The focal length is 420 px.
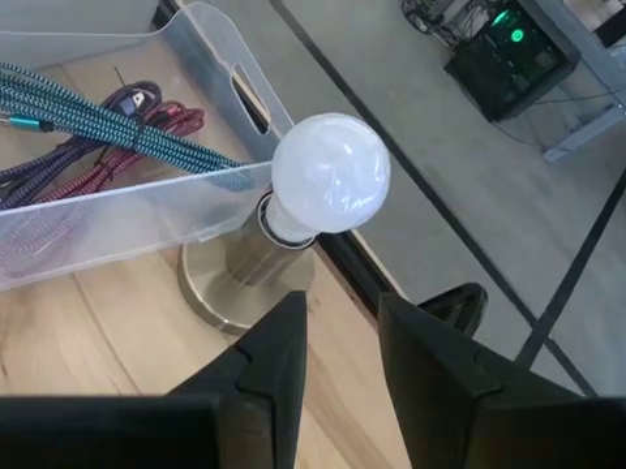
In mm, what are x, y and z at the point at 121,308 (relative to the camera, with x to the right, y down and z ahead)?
(-116, 45, 256)

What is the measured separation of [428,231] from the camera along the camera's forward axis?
180.2 cm

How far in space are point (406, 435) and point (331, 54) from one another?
2214 millimetres

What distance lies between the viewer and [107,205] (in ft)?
0.63

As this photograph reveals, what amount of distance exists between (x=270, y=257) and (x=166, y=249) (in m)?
0.08

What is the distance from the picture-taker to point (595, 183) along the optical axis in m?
2.88

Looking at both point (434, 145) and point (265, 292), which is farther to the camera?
point (434, 145)

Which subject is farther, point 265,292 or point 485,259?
point 485,259

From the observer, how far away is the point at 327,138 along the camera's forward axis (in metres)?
0.20

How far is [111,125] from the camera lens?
26.2 cm

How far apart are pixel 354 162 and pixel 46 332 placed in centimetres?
19.1

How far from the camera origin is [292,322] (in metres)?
0.09

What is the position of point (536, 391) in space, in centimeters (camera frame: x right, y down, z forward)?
(3.1, 2.2, 6.0)

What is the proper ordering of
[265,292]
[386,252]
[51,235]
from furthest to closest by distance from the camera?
[386,252] > [265,292] > [51,235]

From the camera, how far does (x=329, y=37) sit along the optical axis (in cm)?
215.7

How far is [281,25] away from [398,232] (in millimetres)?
1170

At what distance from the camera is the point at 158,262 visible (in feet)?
0.92

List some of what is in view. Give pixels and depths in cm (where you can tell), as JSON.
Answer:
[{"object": "lamp", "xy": [326, 176], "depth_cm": 19.3}, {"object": "clear bin", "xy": [43, 223]}]
